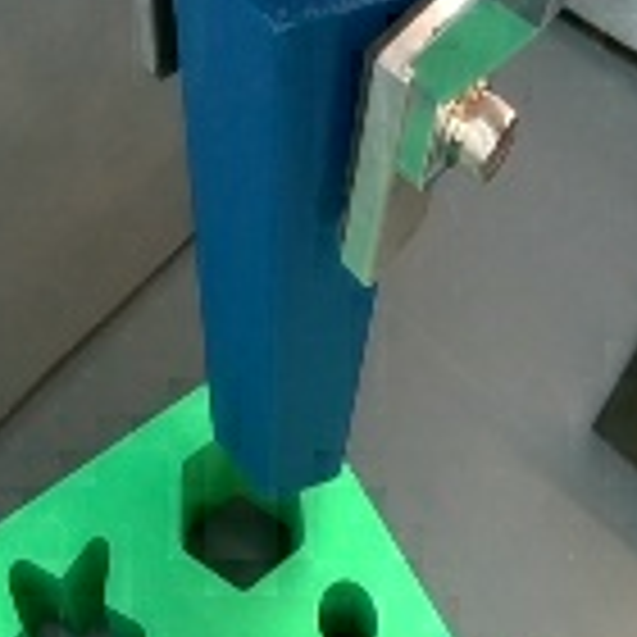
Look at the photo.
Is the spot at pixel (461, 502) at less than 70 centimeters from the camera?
Yep
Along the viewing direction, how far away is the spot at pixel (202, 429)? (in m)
0.297 meters
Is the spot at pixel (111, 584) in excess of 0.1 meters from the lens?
Yep
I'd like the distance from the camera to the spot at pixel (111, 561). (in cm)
26.7 centimeters
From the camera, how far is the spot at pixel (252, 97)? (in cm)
13.2 centimeters
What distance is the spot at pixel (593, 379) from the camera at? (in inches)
15.5 inches
